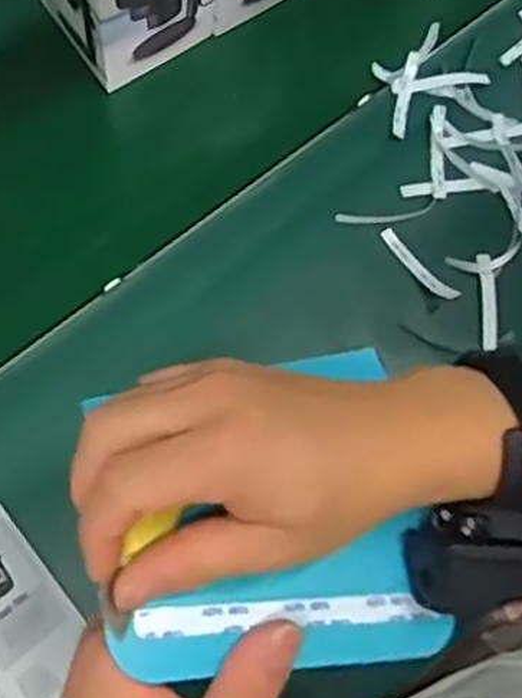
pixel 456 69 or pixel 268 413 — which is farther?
pixel 456 69

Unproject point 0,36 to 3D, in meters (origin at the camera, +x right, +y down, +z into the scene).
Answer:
(-0.254, -0.304, 0.753)

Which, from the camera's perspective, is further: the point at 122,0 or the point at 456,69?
the point at 456,69

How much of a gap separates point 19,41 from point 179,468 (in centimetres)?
60.4

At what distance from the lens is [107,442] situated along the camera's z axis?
311mm

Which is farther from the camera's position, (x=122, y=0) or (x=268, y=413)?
(x=122, y=0)

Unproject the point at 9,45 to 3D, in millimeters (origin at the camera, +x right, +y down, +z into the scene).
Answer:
(-246, -295, 756)

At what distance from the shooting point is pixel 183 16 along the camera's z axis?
675 millimetres

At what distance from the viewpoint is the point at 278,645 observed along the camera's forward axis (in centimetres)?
33.2

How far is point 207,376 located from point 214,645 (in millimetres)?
98

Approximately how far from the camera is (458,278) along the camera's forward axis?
70.0cm

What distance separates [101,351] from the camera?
67.4 centimetres

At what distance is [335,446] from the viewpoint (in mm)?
313

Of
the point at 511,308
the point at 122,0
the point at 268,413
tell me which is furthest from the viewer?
the point at 511,308

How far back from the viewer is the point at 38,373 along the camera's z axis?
26.17 inches

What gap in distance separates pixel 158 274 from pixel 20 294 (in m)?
0.197

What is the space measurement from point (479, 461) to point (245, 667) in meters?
0.114

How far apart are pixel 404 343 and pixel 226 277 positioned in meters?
0.151

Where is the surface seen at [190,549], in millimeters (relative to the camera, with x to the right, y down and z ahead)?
(-27, 71, 319)

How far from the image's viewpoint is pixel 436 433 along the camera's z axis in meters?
0.325

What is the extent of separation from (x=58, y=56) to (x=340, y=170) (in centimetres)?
30.6

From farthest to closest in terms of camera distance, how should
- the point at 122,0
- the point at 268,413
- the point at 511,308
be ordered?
the point at 511,308 > the point at 122,0 > the point at 268,413

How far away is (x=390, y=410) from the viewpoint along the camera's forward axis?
33.1cm
